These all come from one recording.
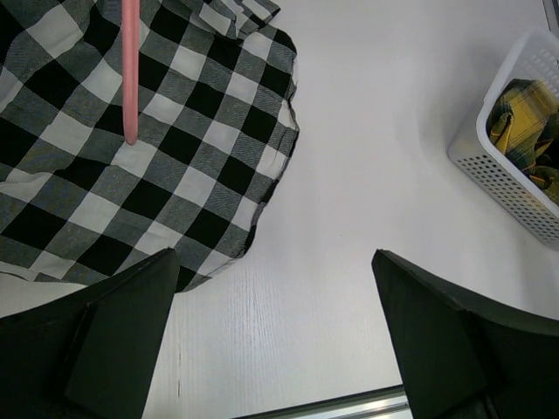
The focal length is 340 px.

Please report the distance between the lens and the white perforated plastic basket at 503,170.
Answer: roughly 47.8cm
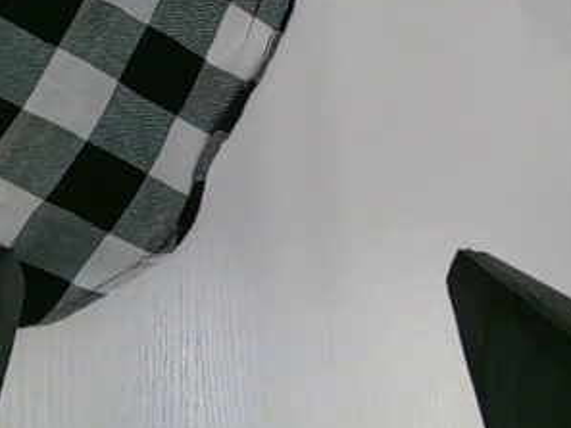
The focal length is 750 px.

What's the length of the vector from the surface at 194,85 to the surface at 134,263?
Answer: roughly 11.1cm
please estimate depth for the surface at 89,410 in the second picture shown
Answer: roughly 41.2cm
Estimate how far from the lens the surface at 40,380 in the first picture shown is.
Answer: roughly 6.5cm
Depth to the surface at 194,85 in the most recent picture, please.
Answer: roughly 44.3cm
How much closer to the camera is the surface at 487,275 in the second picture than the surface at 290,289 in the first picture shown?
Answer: 31.4cm
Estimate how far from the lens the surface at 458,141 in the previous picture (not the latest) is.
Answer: roughly 52.9cm
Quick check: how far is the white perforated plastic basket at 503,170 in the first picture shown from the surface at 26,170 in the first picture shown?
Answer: roughly 59.4cm
